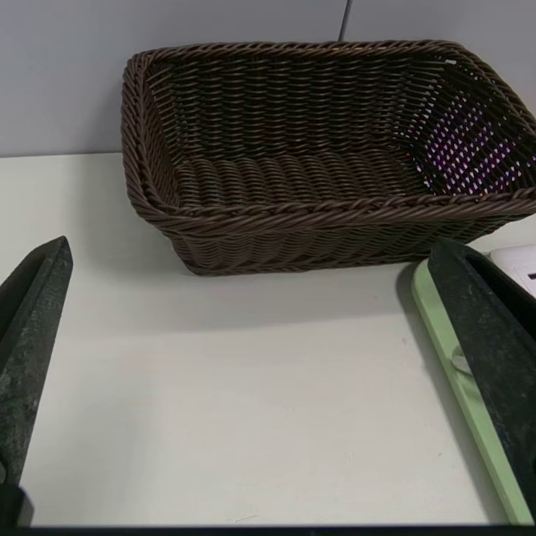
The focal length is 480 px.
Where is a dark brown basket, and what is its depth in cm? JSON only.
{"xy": [330, 149], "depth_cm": 46.5}
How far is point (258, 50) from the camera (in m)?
0.397
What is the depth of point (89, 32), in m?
0.389
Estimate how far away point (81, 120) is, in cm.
45.0
